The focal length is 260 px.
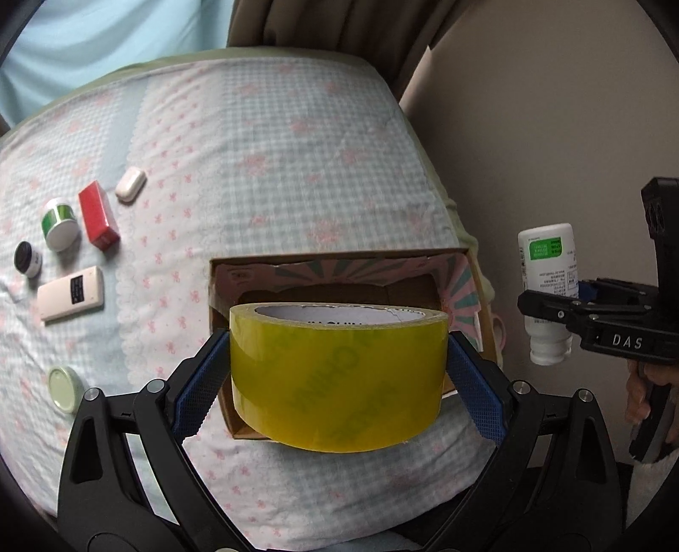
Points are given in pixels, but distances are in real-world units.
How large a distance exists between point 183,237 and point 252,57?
46.1 cm

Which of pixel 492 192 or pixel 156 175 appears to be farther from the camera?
pixel 492 192

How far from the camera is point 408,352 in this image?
0.078 meters

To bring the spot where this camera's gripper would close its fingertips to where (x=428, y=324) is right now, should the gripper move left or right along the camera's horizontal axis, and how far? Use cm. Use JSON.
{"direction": "right", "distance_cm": 3.1}

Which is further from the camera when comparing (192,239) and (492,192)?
(492,192)

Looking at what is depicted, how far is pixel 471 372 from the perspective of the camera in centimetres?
8.3

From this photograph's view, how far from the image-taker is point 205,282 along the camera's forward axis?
0.312 meters

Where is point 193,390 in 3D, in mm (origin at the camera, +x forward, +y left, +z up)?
(73, 51, -46)

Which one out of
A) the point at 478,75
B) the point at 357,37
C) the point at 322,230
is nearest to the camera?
the point at 322,230

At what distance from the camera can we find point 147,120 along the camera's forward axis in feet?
1.139

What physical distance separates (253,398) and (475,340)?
1.029 feet

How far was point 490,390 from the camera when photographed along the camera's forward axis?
0.229 feet

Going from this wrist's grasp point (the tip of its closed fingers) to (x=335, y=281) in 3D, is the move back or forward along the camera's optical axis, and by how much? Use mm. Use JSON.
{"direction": "forward", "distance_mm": 209}

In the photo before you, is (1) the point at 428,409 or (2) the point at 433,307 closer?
(1) the point at 428,409

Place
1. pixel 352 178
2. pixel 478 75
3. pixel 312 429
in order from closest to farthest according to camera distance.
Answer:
pixel 312 429 → pixel 352 178 → pixel 478 75

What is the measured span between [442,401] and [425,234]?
27.9 cm

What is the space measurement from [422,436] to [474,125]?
2.281ft

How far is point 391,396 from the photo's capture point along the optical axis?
7.5 cm

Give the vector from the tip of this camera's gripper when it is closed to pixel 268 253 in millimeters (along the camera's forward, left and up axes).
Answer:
(218, 97, 45)

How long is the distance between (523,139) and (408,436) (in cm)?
61.8

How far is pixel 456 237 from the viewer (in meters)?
0.443

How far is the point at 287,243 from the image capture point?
0.359 meters

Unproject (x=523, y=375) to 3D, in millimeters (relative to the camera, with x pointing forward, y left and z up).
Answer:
(499, -471, -296)

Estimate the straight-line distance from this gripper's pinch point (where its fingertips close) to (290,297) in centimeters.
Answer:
21.3

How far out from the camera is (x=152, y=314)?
0.909 ft

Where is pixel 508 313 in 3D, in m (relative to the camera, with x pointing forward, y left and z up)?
(0.547, -0.424, -0.132)

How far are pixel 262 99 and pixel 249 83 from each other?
0.071 m
